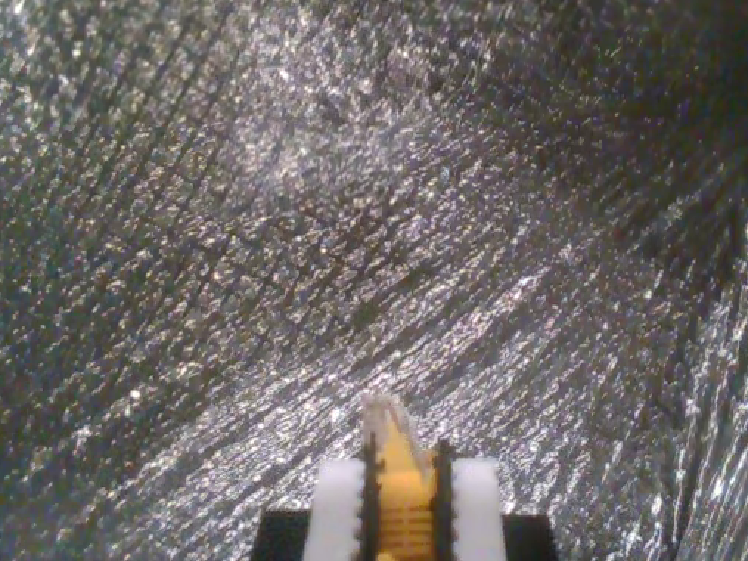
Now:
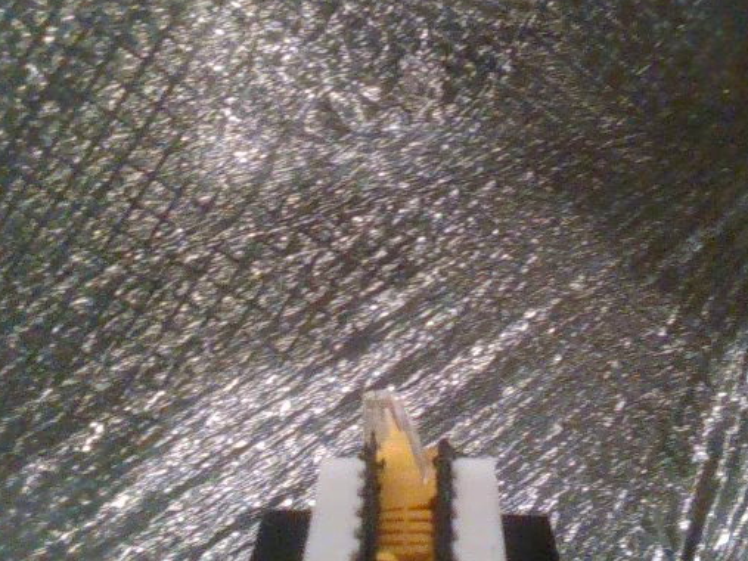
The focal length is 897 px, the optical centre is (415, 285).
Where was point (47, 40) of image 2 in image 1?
[75, 54]
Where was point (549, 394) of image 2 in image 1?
[545, 356]
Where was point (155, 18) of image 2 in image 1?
[168, 30]
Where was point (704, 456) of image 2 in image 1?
[696, 410]
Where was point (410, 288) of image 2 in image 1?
[410, 262]
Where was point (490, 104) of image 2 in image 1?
[473, 91]
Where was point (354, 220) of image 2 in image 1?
[355, 202]
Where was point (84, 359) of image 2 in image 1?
[121, 335]
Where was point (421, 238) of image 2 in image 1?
[417, 216]
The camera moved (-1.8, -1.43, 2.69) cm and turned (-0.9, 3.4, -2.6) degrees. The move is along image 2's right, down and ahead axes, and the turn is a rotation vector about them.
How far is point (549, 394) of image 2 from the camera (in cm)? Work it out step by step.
Match in image 1: (545, 356)
Lens distortion: small
With the camera's turn undone = (545, 356) rotated by (0.9, -3.4, 2.6) degrees = (488, 346)
Parallax in x = 488 - 549 = -61 px
Pixels from centre = 488 - 415 = 73 px
Depth = (focal length * move right - pixels from centre * move ahead) / parallax = (897 * (-1.8) - 73 * 2.69) / (-61) = (-1614.6 - 196.37) / (-61) = -1810.97 / (-61) = 29.7 cm
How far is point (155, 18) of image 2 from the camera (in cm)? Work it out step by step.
Match in image 1: (168, 30)
Lens distortion: small
With the camera's turn undone = (168, 30) rotated by (0.9, -3.4, 2.6) degrees = (121, -3)
Parallax in x = 121 - 155 = -34 px
Pixels from centre = 121 - 415 = -294 px
Depth = (focal length * move right - pixels from centre * move ahead) / parallax = (897 * (-1.8) - (-294) * 2.69) / (-34) = (-1614.6 - (-790.86)) / (-34) = -823.74 / (-34) = 24.2 cm
